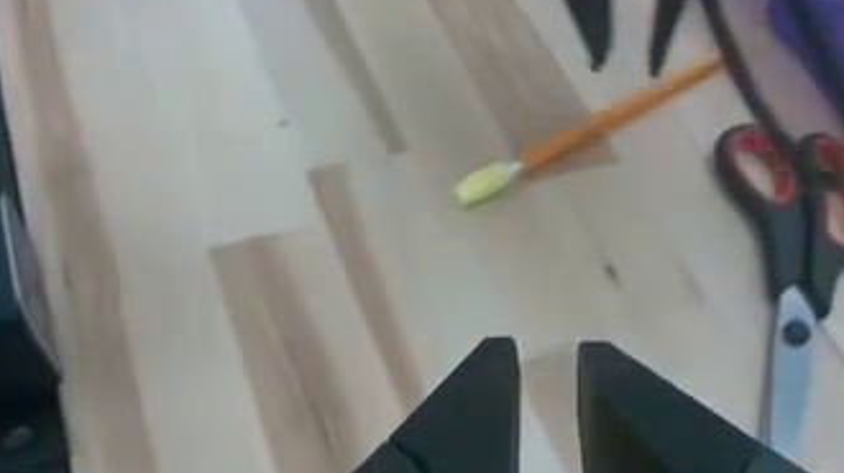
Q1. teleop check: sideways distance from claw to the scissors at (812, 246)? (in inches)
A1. Should be 5.1 in to the right.

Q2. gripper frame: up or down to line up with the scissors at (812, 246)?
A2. Move down.

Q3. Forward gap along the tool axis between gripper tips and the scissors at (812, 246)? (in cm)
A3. 22.6 cm along the approach axis.

